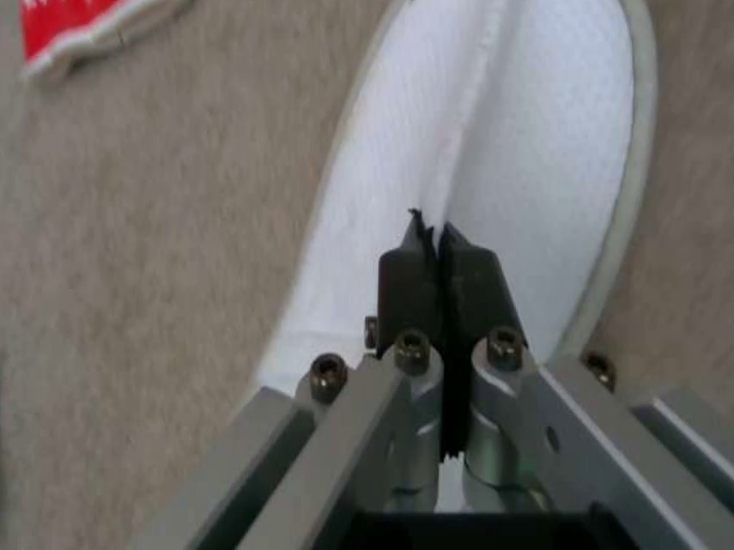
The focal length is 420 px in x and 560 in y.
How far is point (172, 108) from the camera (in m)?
0.248
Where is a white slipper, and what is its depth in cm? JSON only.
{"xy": [500, 115], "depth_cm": 14.9}
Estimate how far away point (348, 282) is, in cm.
16.6
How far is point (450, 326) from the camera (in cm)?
10.2
